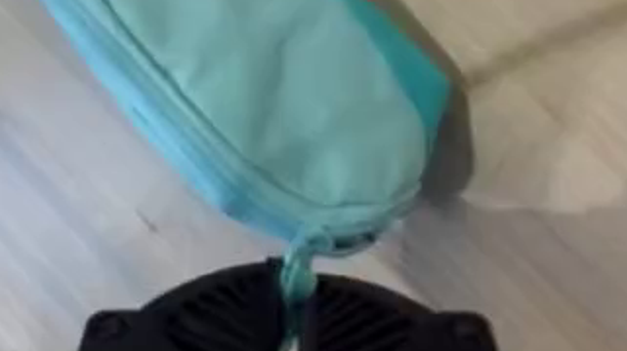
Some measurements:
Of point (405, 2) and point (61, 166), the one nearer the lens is point (405, 2).
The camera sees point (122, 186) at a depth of 14 inches.
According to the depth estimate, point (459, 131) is 11 inches from the camera.
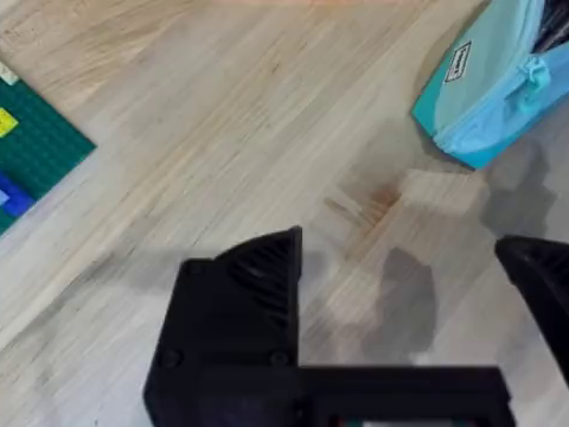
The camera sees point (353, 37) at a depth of 15 inches.
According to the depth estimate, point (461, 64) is 13 inches from the camera.
